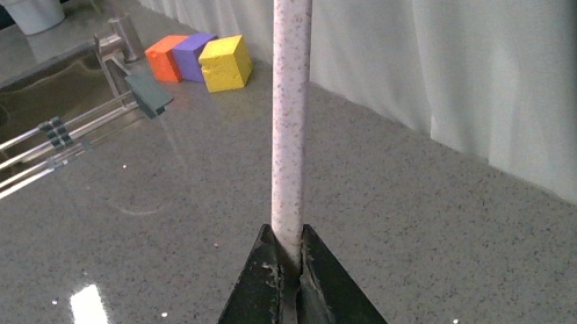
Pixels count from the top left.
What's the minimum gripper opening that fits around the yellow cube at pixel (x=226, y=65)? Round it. 0.07 meters
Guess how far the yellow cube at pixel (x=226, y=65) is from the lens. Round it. 0.68 meters
